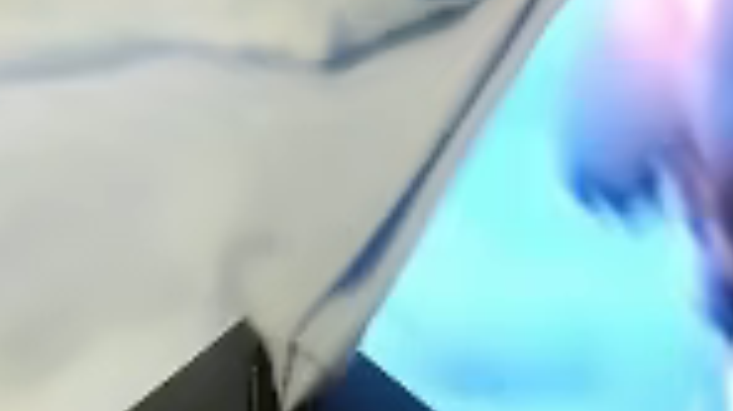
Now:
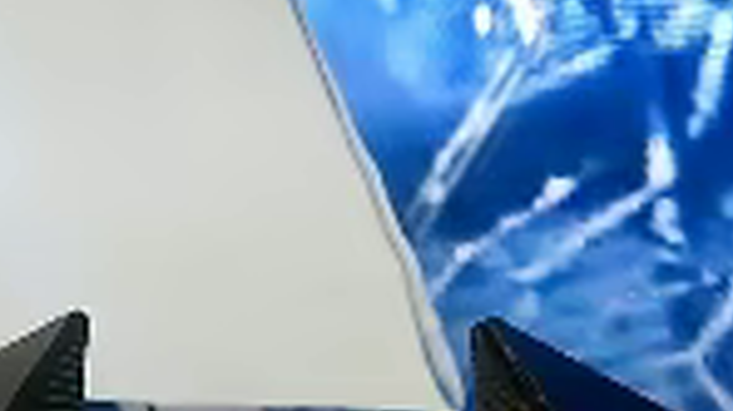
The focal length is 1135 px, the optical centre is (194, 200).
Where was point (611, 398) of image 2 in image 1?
on the gripper
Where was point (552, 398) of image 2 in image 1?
on the gripper
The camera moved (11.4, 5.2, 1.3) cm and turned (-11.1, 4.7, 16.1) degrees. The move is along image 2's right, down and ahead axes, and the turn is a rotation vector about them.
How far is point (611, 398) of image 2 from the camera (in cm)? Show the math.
Match in image 1: it moves with the camera, so can't triangulate
Estimated depth ≈ 14.1 cm
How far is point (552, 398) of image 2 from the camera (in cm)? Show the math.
Match in image 1: it moves with the camera, so can't triangulate
Estimated depth ≈ 14.4 cm
